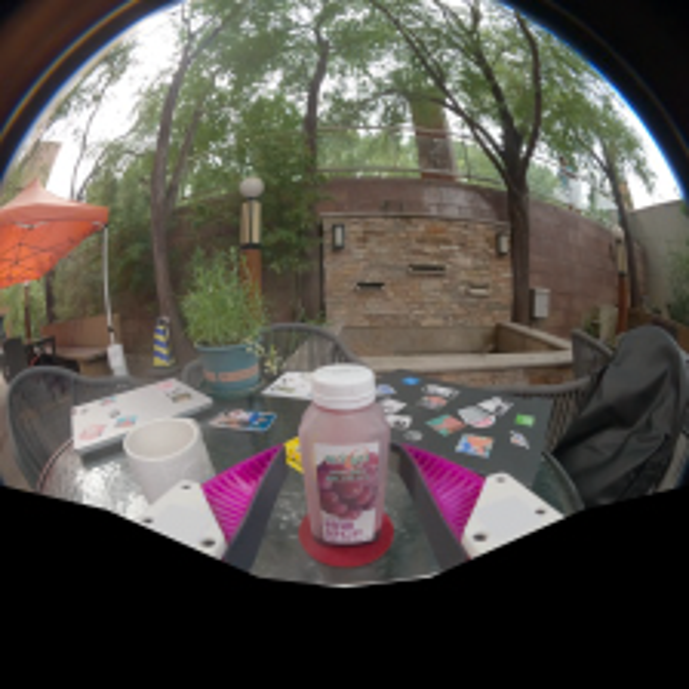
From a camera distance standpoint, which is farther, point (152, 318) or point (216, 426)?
point (152, 318)

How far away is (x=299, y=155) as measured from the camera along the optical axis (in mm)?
2499

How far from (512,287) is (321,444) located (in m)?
4.094

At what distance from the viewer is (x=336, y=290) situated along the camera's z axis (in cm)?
335.9

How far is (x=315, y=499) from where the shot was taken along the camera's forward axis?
175 millimetres

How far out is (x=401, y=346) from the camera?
3463 mm

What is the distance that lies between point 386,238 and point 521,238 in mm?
2032

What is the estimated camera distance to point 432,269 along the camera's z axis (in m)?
3.292

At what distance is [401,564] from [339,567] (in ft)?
0.183

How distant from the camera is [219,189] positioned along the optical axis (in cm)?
254.3

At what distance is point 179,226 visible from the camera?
2672 mm

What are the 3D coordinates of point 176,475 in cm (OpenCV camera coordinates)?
(-15.3, 11.9, 18.4)

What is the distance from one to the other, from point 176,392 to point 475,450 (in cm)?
58.4

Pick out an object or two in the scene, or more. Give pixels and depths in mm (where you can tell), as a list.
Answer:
- potted plant (223, 318): 507 mm
- red umbrella (44, 232)
- pale book (139, 410): 406 mm
- brick wall (416, 262): 3282 mm
- white cup (164, 456)

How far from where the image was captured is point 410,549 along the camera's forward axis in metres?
0.189

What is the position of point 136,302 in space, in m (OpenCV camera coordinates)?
(-2.894, -0.553, 2.831)

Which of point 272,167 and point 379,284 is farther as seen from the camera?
point 379,284
